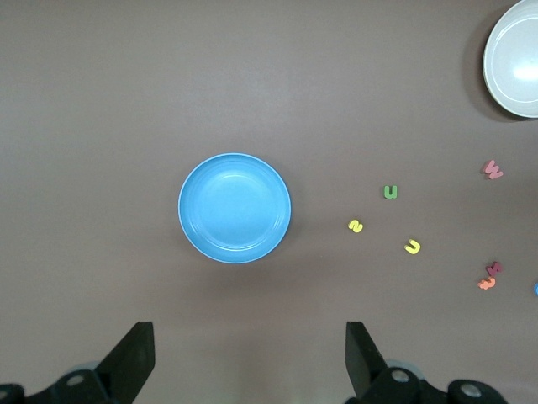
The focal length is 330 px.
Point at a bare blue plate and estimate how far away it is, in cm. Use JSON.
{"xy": [234, 208], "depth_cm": 59.3}
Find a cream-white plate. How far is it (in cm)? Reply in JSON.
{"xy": [514, 59], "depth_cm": 56.0}
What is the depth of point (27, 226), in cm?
59.6
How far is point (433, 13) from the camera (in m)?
0.55
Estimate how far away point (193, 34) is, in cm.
54.8
